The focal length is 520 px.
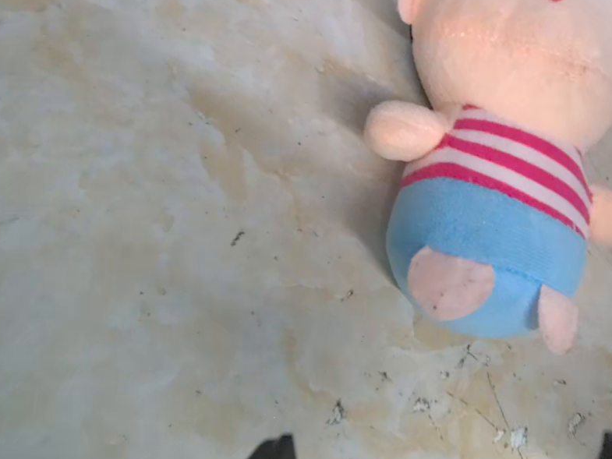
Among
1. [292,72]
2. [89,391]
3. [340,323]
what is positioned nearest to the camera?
[89,391]

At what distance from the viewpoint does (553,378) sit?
0.243 m

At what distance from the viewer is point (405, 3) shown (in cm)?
22.5

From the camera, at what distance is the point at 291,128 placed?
24.9 cm

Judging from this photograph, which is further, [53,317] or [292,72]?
[292,72]

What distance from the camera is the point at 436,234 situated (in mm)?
190

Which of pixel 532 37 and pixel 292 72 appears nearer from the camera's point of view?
pixel 532 37

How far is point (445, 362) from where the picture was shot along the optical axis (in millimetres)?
234

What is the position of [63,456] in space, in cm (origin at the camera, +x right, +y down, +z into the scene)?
(-7.2, 6.6, 20.3)

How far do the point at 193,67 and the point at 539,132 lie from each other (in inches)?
6.02

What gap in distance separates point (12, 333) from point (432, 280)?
0.455ft

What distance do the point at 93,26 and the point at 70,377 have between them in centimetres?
13.0

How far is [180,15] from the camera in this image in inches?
9.93

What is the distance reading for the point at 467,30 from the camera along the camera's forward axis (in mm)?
197

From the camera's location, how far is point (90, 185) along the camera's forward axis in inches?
8.91

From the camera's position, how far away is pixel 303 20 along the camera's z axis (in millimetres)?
264

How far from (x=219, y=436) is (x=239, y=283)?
0.169ft

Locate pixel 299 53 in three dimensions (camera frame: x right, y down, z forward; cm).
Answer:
(-0.2, -8.1, 26.0)

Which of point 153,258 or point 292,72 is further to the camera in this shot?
point 292,72

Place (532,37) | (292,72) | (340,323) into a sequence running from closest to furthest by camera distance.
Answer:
1. (532,37)
2. (340,323)
3. (292,72)

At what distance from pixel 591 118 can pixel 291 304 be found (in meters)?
0.144

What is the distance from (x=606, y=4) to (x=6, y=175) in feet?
0.793

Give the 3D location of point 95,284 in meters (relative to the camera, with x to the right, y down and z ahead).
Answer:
(-0.070, 0.017, 0.218)
